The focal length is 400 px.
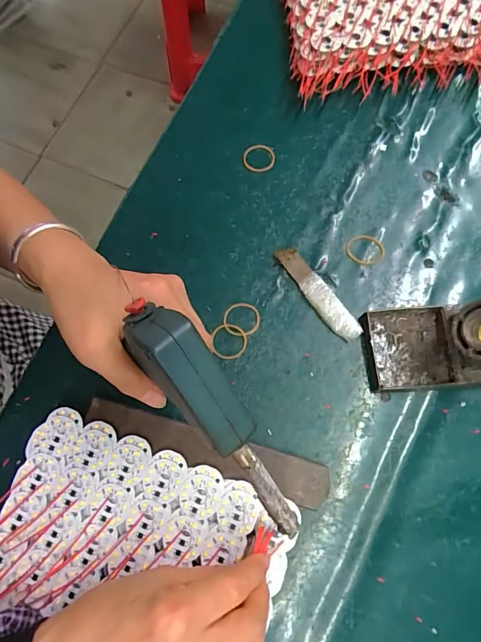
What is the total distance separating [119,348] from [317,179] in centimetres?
26.3

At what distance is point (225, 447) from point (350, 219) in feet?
0.856

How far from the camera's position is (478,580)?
11.79 inches

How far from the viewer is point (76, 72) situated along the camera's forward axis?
3.962ft

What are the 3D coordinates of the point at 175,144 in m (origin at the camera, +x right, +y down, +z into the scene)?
(-0.069, -0.187, 0.423)

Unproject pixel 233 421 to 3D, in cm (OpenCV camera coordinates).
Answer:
(-0.4, 5.5, 22.0)

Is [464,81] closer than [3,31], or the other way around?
[464,81]

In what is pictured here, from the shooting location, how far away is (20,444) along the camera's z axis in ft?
1.129

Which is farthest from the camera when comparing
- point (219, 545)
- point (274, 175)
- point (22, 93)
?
point (22, 93)

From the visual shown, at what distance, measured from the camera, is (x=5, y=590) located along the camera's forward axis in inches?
11.53

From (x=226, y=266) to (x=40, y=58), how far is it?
1337mm

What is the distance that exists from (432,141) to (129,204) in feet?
1.030

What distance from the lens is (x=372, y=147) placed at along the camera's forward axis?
0.405 meters

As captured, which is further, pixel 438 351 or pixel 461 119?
pixel 461 119

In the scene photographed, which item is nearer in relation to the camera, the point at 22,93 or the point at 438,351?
the point at 438,351

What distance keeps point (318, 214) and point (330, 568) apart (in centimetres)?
30.3

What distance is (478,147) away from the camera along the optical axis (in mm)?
399

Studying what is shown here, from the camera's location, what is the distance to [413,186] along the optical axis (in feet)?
1.287

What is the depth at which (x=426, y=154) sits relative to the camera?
400mm

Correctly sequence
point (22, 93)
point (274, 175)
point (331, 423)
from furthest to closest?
point (22, 93)
point (274, 175)
point (331, 423)

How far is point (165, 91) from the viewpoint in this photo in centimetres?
120.4

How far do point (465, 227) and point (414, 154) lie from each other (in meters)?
0.090

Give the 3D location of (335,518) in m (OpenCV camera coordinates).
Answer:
(0.075, 0.156, 0.316)
